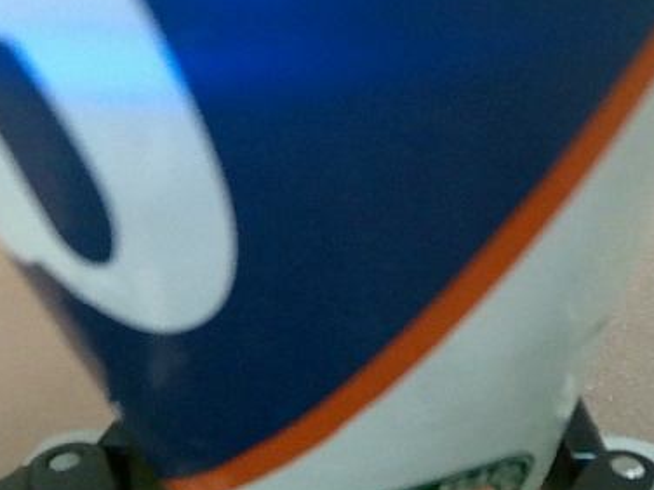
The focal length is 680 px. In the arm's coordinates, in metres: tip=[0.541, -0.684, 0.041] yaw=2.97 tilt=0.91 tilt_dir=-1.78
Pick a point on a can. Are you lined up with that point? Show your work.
Can: at (369, 115)
Where the gripper would land if lowered vertically: (369, 481)
Gap right in the picture ≈ 0.003 m
Gap up in the picture ≈ -0.032 m (measured parallel to the ground, though from here the point appears above the landing spot)
Picture right, in the arm's axes = (cos(yaw), sin(yaw)) = (cos(2.97), sin(2.97)) = (-0.985, 0.171)
Picture up, in the arm's axes = (-sin(yaw), cos(yaw)) = (-0.171, -0.985)
Move = gap right · picture right + gap up · picture up = 0.003 · (-0.985, 0.171) + (-0.032) · (-0.171, -0.985) = (0.003, 0.032) m
Goal = tip + move = (0.541, -0.684) + (0.003, 0.032) = (0.544, -0.652) m
Length of the move = √(0.003² + 0.032²) = 0.032 m
Lined up (within 0.02 m)? 0.032 ≥ 0.02, so no
